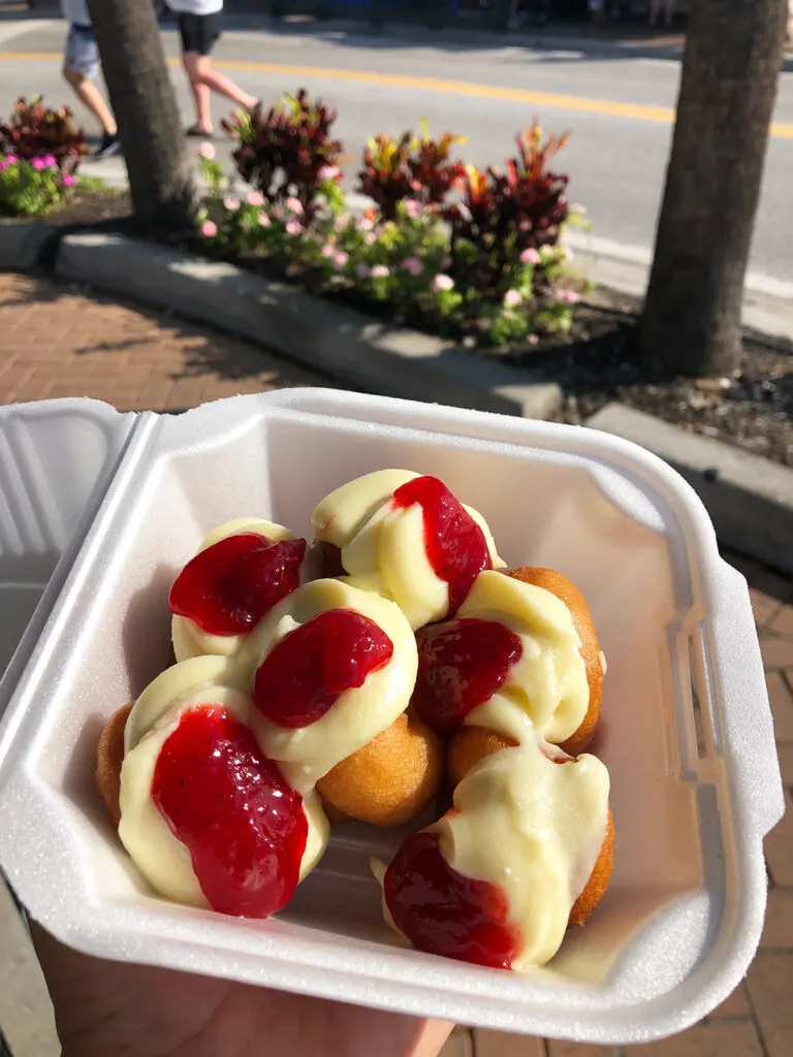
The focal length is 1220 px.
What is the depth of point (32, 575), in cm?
30.3
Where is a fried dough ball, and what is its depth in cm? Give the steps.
Pixel: (493, 743)
Opposite edges: (456, 733), (605, 889)
Apparent size = √((605 - 456)² + (889 - 733)²) = 216 px
True size ≈ 4.3 cm
Depth = focal length · true size / apparent size = 1220 · 4.3 / 216 = 24.3 cm
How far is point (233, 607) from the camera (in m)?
0.250
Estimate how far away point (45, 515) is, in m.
0.296
